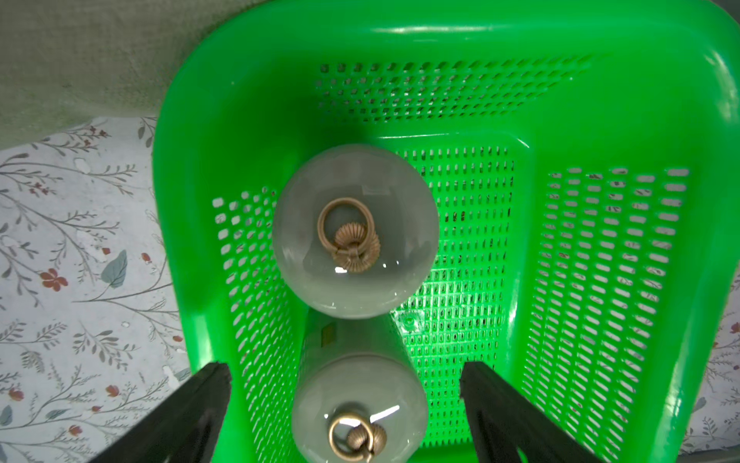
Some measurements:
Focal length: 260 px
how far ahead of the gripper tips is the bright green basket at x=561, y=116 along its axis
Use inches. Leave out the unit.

4.3

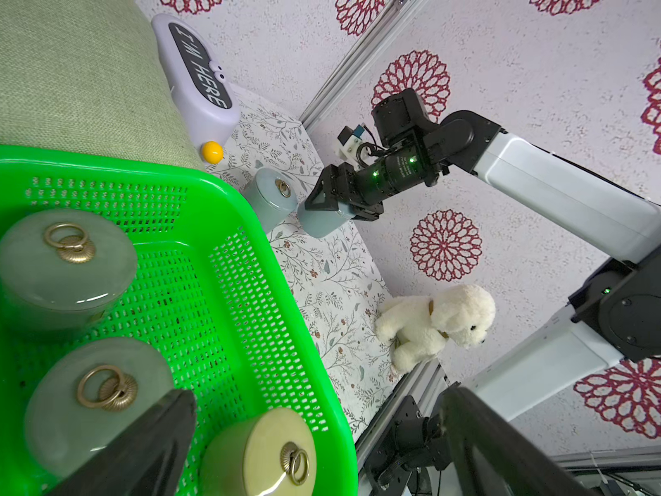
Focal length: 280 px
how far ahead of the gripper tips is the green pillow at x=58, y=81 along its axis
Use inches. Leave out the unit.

7.2

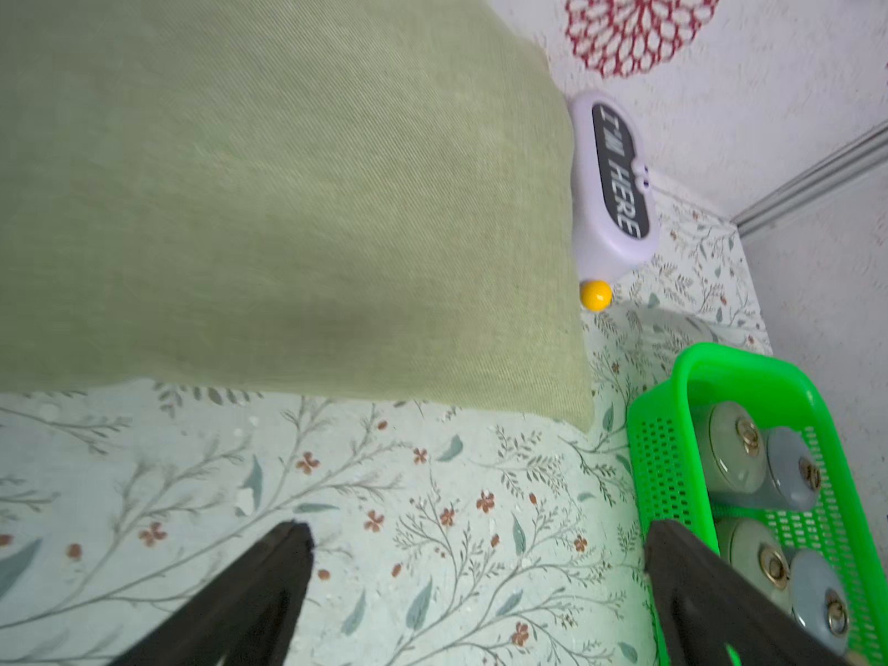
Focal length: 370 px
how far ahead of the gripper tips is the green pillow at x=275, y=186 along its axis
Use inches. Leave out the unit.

5.0

